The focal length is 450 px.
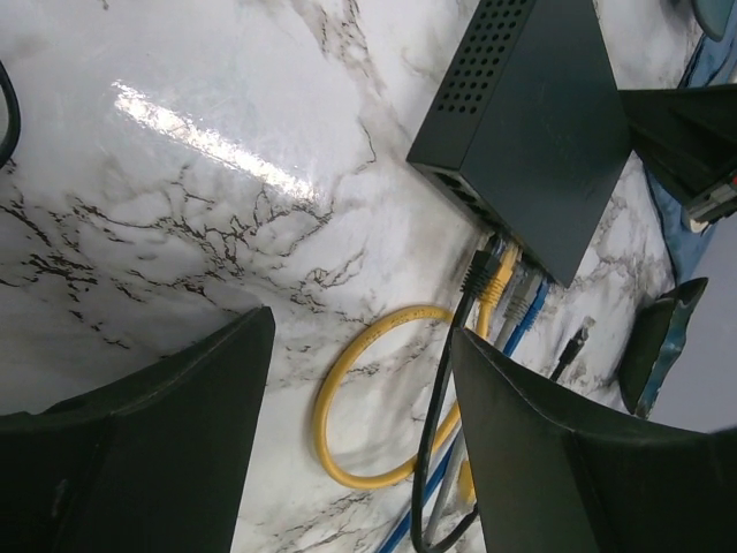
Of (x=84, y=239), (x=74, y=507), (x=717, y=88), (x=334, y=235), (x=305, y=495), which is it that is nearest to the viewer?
(x=74, y=507)

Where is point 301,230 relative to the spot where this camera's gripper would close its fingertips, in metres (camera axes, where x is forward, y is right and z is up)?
(0.003, -0.017, 0.036)

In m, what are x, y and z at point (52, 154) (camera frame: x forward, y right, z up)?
(0.098, -0.070, 0.028)

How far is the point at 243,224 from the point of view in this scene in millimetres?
137

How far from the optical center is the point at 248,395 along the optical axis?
14.5 cm

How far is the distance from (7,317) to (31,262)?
1.4cm

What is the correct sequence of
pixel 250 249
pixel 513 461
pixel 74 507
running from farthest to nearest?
pixel 250 249 > pixel 513 461 > pixel 74 507

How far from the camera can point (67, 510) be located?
0.197 feet

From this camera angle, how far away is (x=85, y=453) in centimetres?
6.3

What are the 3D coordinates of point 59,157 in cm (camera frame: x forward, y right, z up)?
(9.9, -6.9, 2.8)

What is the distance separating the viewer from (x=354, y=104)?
15.1cm

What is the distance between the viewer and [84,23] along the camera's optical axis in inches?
3.73

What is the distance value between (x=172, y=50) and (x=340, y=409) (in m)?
0.149

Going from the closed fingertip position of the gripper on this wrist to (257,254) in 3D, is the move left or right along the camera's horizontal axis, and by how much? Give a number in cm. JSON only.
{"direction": "left", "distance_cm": 3.0}

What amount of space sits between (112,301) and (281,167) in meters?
0.061

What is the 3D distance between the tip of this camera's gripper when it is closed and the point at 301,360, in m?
0.033

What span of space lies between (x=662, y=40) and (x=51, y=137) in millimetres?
391

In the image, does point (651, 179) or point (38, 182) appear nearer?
point (38, 182)

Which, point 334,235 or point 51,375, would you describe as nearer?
point 51,375

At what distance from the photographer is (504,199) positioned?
189 millimetres

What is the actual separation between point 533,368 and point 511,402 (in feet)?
0.948

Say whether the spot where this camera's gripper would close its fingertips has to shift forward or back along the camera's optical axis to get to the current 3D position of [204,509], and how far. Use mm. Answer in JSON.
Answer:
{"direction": "back", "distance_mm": 43}

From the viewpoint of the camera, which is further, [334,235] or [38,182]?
[334,235]

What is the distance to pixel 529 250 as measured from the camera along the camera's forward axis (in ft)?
0.737

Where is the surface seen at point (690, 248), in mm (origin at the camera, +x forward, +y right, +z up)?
(602, 430, 46)

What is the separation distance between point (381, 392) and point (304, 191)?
111mm

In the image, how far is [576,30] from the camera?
18.7cm
